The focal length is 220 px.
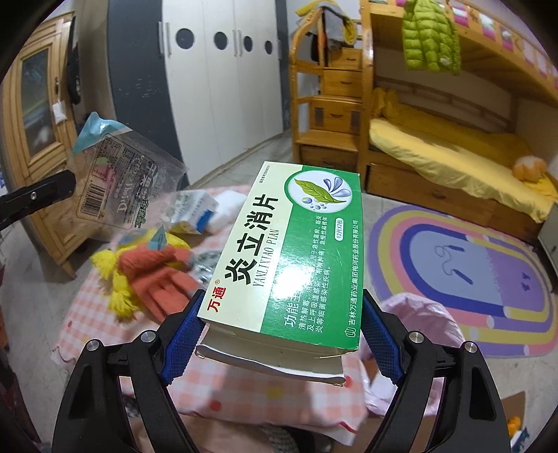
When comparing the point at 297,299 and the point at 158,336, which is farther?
the point at 297,299

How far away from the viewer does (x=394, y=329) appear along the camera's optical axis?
76mm

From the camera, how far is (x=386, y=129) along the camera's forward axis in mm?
1114

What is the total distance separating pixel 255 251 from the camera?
0.377ft

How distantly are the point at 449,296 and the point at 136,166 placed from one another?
1.000 meters

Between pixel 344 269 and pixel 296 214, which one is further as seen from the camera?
pixel 296 214

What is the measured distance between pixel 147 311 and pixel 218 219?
0.632 feet

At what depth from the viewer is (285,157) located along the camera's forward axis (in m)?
1.823

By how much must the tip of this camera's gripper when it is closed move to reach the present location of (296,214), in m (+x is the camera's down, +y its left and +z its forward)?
(-0.050, -0.008, 0.003)

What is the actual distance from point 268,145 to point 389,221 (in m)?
1.612

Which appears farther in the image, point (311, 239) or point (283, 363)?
point (311, 239)

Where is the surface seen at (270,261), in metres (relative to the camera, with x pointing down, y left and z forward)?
(0.013, 0.006, 0.111)

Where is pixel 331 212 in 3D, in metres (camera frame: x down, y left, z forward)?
(-0.016, -0.032, 0.134)

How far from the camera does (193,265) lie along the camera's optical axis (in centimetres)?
30.2

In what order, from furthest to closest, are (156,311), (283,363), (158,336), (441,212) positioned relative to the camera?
(441,212) → (156,311) → (283,363) → (158,336)

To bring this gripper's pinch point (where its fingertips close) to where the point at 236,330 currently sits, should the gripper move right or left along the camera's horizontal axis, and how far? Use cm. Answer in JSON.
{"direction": "left", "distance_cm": 2.2}

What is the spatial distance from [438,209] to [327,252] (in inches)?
53.95

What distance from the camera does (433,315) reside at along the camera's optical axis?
1.202 ft

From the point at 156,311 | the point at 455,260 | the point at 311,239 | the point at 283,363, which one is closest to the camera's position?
the point at 283,363

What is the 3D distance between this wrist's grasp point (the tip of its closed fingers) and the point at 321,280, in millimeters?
34

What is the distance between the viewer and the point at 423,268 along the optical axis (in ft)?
2.580

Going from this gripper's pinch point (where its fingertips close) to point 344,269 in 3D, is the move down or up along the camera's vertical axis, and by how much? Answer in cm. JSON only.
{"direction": "up", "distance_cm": 1.9}

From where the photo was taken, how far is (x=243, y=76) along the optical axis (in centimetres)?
145.4

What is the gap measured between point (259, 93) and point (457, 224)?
6.505 ft

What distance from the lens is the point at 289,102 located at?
7.563 ft

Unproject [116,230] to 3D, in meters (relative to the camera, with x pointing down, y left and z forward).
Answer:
(-0.006, 0.150, 0.153)

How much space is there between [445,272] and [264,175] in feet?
3.192
